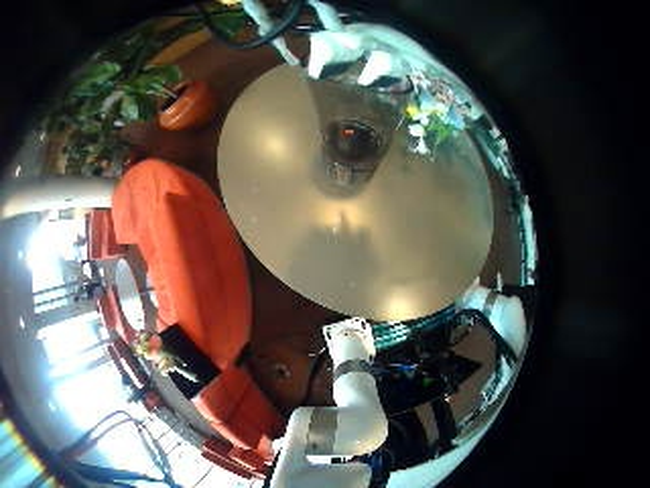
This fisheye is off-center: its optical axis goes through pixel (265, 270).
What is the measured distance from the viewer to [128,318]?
1.488m

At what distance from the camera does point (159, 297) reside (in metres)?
1.131

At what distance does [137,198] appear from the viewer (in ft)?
3.545

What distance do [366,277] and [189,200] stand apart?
0.929 meters

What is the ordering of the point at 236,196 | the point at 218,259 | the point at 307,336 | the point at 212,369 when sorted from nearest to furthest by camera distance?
1. the point at 236,196
2. the point at 212,369
3. the point at 218,259
4. the point at 307,336

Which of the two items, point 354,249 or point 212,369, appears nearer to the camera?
point 354,249

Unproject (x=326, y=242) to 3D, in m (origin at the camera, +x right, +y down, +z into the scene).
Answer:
(0.133, -0.060, 0.314)

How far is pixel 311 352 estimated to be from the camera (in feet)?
3.567

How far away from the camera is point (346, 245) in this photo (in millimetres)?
298

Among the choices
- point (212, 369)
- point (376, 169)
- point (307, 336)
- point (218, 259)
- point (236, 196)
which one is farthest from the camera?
point (307, 336)

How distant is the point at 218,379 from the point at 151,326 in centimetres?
94.3

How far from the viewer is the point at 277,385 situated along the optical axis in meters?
1.278

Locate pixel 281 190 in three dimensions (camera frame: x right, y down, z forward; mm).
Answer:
(39, -189, 330)

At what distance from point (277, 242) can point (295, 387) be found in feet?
4.842

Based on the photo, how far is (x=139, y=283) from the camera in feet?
4.226

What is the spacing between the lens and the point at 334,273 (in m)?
0.317

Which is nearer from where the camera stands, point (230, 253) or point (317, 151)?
point (317, 151)

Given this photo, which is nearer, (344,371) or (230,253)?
(344,371)

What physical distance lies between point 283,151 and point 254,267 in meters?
0.902

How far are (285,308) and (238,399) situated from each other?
999mm

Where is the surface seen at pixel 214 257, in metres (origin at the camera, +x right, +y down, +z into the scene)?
(-0.281, -0.075, 0.822)

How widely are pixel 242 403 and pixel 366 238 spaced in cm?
164.7

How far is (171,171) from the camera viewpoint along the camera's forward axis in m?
0.852
